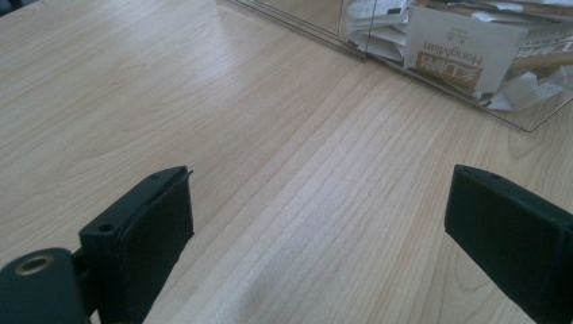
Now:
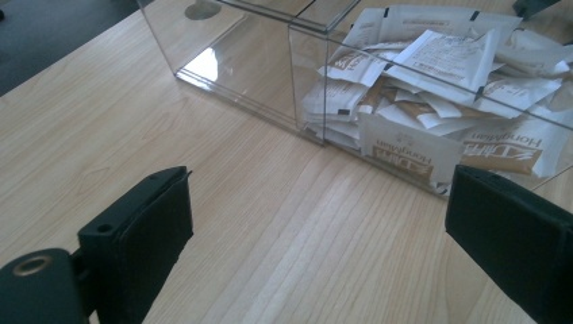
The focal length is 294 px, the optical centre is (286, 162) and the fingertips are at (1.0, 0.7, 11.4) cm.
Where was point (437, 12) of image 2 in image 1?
out of view
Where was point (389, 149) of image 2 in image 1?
[437, 52]
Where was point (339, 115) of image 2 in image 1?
[388, 15]
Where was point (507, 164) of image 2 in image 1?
[566, 57]
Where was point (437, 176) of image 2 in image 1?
[483, 84]
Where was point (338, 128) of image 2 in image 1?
[384, 36]
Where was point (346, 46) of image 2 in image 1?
out of view
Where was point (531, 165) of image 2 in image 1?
out of view
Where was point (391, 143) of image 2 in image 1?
[440, 44]
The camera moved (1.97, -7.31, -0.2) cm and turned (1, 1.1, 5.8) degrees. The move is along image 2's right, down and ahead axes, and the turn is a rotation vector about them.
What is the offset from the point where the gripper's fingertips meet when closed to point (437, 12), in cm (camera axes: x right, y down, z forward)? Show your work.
Same point in image 1: out of view, so can't triangulate
Depth ≈ 22.9 cm
Right of the camera = (x - centre x) · depth / focal length = (437 - 286) · 22.9 / 294 = 11.8 cm
Down from the camera = (y - centre y) · depth / focal length = (12 - 162) · 22.9 / 294 = -11.7 cm
From the fingertips = (right, down, depth) - fingertips = (11.8, -11.7, 22.9) - (1.0, 0.7, 11.4) = (10.8, -12.4, 11.5) cm
Between the fingers? no
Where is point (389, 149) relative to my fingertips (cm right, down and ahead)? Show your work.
Same point in image 1: (437, 52)
Lens distortion: small
Corrected for the turn = (437, 52) rotated by (-1, -1.1, -5.8) degrees = (418, 45)
Shift in y = 45 - 149 = -104 px
Pixels from centre = 45 - 162 = -117 px
Depth = (focal length · move down - pixels from centre · move ahead) / shift = (294 · (-7.31) - (-117) · (-0.2)) / (-104) = (-2149.14 - 23.4) / (-104) = -2172.54 / (-104) = 20.9 cm
Right of the camera = (x - centre x) · depth / focal length = (389 - 286) · 20.9 / 294 = 7.3 cm
Down from the camera = (y - centre y) · depth / focal length = (149 - 162) · 20.9 / 294 = -0.9 cm
From the fingertips = (right, down, depth) - fingertips = (7.3, -0.9, 20.9) - (1.0, 0.7, 11.4) = (6.3, -1.6, 9.5) cm
Between the fingers? no
